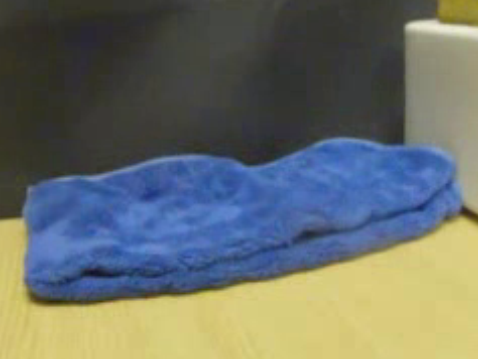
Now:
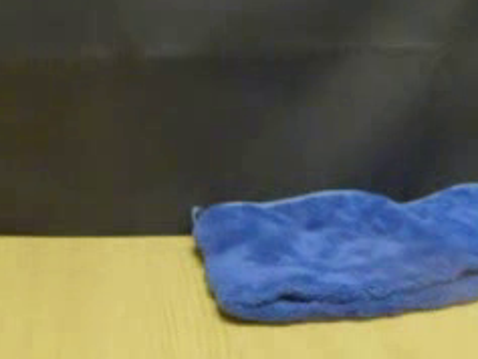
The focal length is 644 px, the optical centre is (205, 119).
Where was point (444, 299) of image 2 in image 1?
[279, 266]
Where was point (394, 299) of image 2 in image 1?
[216, 269]
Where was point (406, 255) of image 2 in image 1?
[241, 219]
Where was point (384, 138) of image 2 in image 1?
[230, 96]
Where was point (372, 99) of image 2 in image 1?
[206, 57]
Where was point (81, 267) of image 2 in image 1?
out of view
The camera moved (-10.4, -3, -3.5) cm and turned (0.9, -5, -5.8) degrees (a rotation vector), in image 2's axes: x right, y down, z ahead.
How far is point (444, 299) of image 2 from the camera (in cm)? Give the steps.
In image 1: (279, 266)
Lens distortion: too large to triangulate
Estimated depth ≈ 44.2 cm
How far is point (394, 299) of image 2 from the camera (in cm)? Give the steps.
In image 1: (216, 269)
Lens distortion: too large to triangulate
Estimated depth ≈ 43.8 cm
